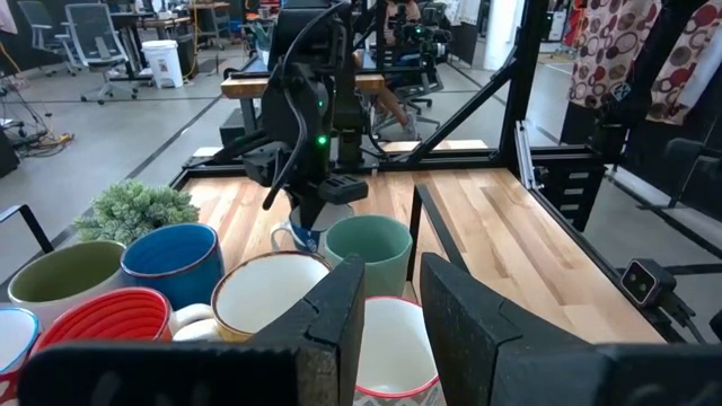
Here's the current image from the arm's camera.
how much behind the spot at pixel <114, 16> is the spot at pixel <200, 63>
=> Just about 144 cm.
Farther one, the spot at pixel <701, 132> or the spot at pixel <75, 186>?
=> It would be the spot at pixel <75, 186>.
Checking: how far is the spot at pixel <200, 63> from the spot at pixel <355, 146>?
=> About 631 cm apart.
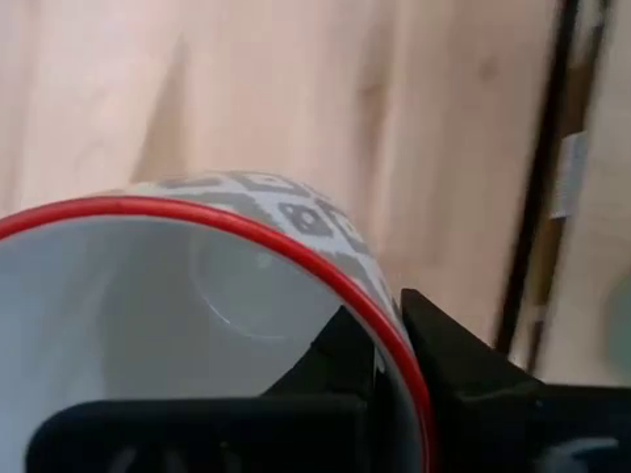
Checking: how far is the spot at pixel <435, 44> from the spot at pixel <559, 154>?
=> About 8 cm apart.
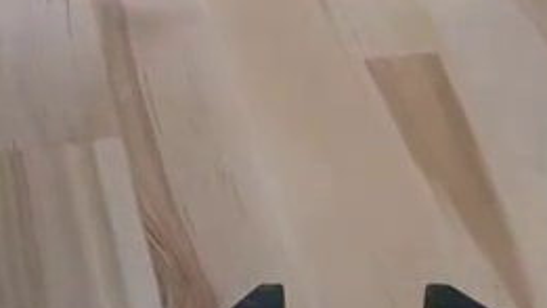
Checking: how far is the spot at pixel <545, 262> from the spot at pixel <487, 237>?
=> About 2 cm apart.
